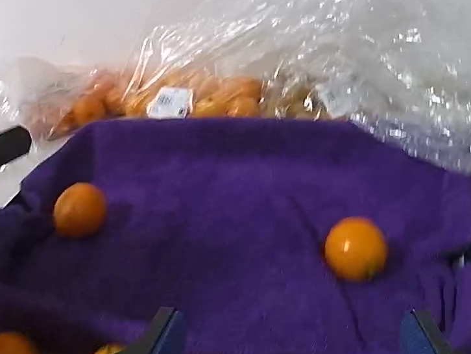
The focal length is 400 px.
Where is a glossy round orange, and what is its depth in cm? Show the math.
Position in the image: (355, 245)
Edges: (324, 249), (387, 249)
Span in pixels = 387 - 324 = 63 px
Actual span ≈ 3.5 cm
Depth = focal length · actual span / span in pixels = 400 · 3.5 / 63 = 22.2 cm
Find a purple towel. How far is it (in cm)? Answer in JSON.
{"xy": [222, 213], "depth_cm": 27.9}
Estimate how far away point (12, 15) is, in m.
0.467
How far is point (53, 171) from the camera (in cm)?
29.6
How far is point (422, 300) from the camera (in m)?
0.203
